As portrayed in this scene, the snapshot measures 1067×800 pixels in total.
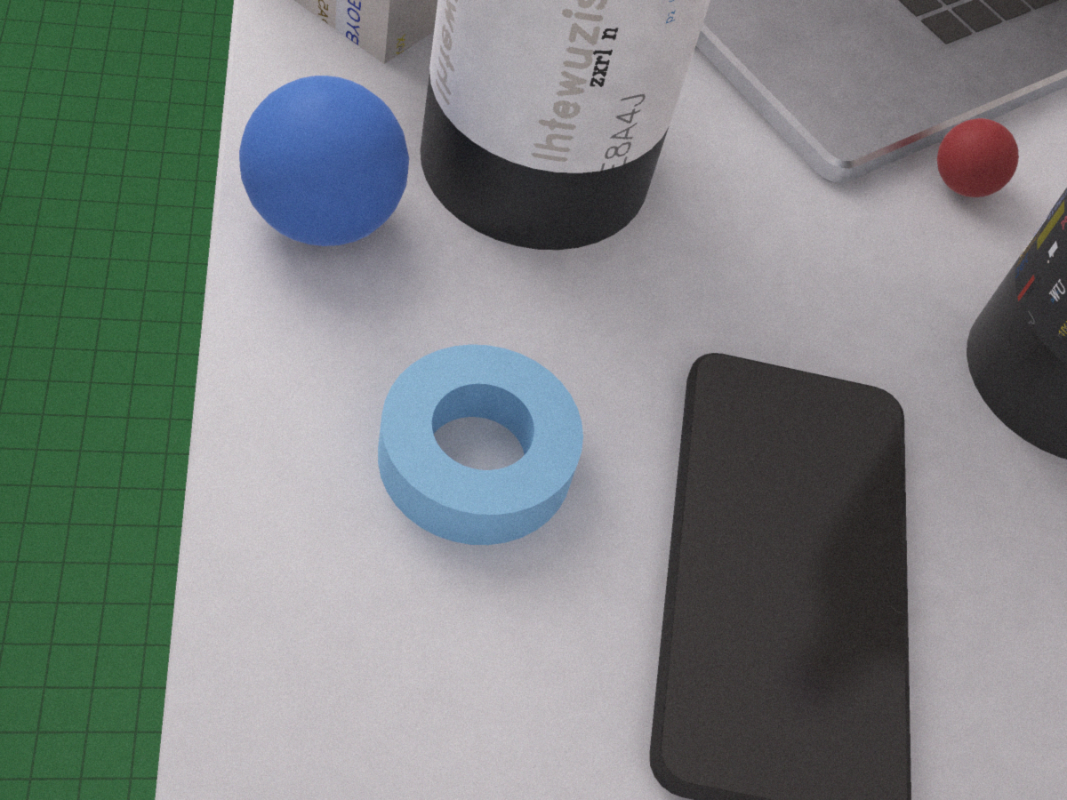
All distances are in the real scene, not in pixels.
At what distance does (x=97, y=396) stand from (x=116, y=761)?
390mm

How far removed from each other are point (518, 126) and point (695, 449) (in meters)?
0.12

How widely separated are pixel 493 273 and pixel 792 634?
0.539 feet

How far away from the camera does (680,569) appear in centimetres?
41.1

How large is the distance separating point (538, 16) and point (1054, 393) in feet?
0.69

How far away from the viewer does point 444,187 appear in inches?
19.08

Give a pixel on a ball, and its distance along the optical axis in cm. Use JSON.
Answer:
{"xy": [977, 157], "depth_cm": 51.5}

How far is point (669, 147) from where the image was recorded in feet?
1.73

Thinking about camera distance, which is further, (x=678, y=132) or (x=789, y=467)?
(x=678, y=132)

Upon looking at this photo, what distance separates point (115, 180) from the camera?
155.2cm

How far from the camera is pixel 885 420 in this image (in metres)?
0.46

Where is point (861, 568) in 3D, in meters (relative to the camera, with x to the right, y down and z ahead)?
(0.102, 0.053, 0.421)

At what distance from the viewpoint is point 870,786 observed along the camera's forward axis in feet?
1.25

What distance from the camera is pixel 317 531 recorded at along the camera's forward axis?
40.8 cm

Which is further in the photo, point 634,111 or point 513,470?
point 634,111

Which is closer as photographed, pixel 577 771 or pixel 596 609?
pixel 577 771

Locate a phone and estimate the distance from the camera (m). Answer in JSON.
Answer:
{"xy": [785, 591], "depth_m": 0.412}

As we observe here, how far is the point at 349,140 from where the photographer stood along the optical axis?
430 mm

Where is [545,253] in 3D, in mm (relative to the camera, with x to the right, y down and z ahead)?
(4, -53, 486)
